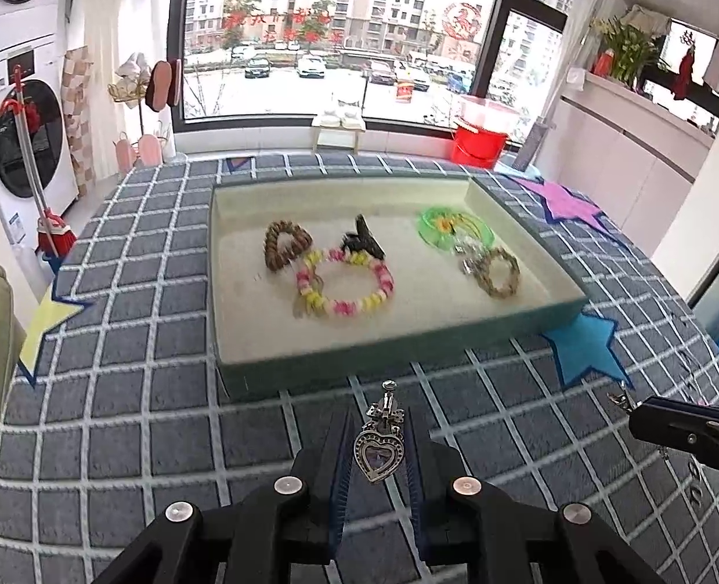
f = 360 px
The depth at the pale green tray seen at x=376, y=361 is 20.7 cm.
The range from the camera to the grey grid carpet seen at x=144, y=422 is 16.9 cm.
Ranking the silver heart pendant clip seen at x=377, y=454 and the red bucket seen at x=480, y=140 by depth, the farther comes out as the red bucket.
Seen from the camera, of point x=309, y=234 and point x=112, y=555 the further one is point x=309, y=234.
The range from the camera to point x=444, y=236 is 31.5 cm.
Along the optical axis, point x=427, y=220 is offset behind point x=318, y=421 by 15.0 cm.
From where the picture was taken, point x=294, y=519 is about 6.8 cm away.
The z-distance from the camera to point x=109, y=434 is 15.8 cm.
